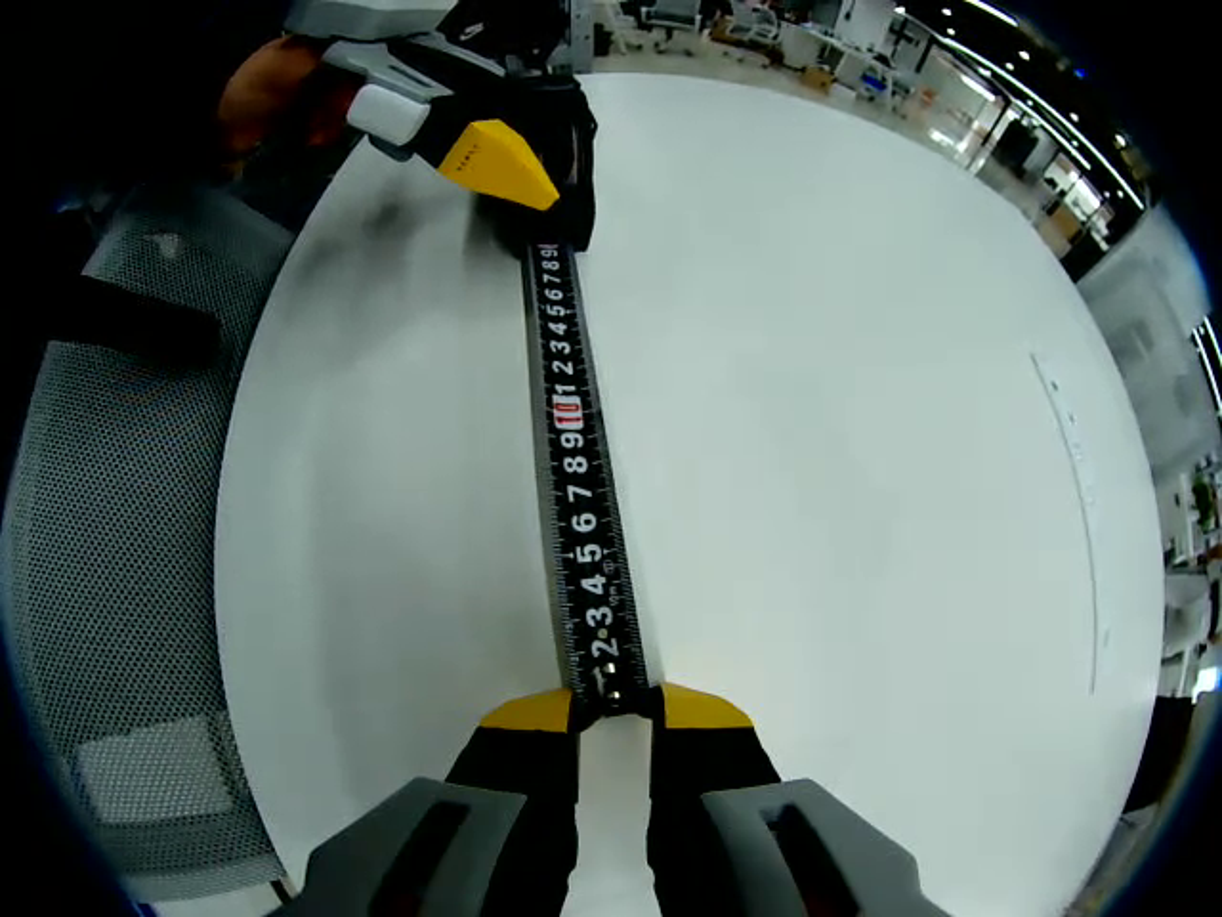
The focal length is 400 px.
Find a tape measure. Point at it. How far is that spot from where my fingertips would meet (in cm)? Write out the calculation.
Where the fingertips would meet: pixel (628, 672), depth ≈ 12.5 cm
Tape measure: pixel (583, 533), depth ≈ 12.2 cm
Ahead = object depth − fingertip depth = 12.2 − 12.5 = -0.3 cm
Right of the fingertips ≈ -1.4 cm
Down from the fingertips ≈ -4.8 cm
Total distance = √(ahead² + right² + down²) = √((-0.3)² + (-1.4)² + (-4.8)²) = 5.0 cm
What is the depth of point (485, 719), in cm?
8.1
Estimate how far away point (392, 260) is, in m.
0.178
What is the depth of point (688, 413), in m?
0.155
